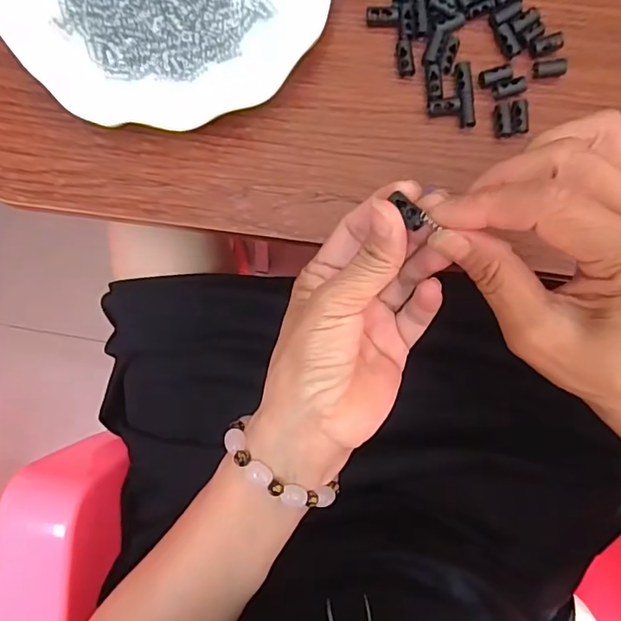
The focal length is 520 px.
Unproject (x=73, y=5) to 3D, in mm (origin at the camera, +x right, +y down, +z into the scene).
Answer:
(-129, -166, 315)

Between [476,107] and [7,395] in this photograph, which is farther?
[7,395]

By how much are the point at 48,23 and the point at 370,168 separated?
192 millimetres

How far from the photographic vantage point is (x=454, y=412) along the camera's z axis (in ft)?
1.328

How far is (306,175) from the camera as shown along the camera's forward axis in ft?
1.050

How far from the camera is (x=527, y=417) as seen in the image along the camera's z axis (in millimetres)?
394

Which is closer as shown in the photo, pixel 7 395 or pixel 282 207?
pixel 282 207

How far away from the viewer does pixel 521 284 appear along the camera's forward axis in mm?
215

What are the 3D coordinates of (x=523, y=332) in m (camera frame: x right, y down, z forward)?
(0.090, 0.010, 0.214)

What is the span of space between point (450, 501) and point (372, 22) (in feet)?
1.108

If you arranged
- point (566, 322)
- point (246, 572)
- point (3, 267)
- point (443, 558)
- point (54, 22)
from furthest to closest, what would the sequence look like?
point (3, 267)
point (443, 558)
point (54, 22)
point (246, 572)
point (566, 322)

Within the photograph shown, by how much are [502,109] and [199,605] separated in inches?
12.86

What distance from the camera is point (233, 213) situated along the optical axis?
1.047ft

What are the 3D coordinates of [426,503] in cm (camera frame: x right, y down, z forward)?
(9.3, 15.4, 39.9)

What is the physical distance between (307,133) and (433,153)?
7.6 centimetres

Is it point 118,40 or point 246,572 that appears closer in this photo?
point 246,572

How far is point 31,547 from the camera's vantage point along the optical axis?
341mm

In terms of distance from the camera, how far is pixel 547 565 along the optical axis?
398 millimetres

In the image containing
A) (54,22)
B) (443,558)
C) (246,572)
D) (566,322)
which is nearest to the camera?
(566,322)

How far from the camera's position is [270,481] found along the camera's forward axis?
0.248 meters

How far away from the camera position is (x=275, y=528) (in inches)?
10.36

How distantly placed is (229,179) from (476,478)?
287 mm
